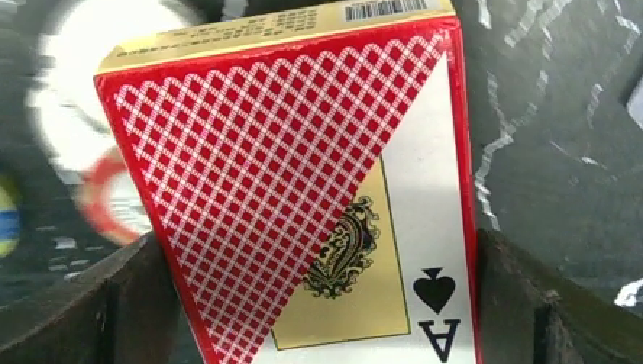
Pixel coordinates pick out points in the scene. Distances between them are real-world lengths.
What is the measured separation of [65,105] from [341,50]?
9.3cm

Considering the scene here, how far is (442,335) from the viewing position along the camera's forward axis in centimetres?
13.9

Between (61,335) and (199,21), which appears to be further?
(199,21)

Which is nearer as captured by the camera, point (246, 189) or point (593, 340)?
point (593, 340)

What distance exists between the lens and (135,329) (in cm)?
11.2

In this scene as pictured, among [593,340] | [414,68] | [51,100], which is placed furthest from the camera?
[51,100]

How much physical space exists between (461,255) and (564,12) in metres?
0.068

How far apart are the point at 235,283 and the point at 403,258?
0.117ft

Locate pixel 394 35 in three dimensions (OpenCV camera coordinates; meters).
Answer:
(0.013, -0.025, 0.106)

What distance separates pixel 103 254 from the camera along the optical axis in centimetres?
19.9

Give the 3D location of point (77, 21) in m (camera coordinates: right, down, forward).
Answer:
(-0.058, -0.038, 0.151)

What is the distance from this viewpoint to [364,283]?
0.434 feet

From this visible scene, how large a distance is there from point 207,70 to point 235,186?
23mm

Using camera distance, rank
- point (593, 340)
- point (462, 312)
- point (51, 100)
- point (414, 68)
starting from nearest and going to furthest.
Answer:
point (593, 340), point (414, 68), point (462, 312), point (51, 100)

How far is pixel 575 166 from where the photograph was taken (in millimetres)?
172

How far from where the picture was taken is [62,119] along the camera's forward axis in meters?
0.171

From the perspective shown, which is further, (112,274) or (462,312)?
(462,312)

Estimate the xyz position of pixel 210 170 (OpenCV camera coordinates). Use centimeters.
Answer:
(-2.1, -0.2, 12.0)

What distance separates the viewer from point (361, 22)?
10.9 cm

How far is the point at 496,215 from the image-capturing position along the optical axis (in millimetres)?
183

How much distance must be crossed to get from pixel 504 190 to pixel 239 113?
94 millimetres

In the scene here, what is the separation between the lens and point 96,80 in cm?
11.2

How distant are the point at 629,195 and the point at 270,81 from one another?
0.394 feet
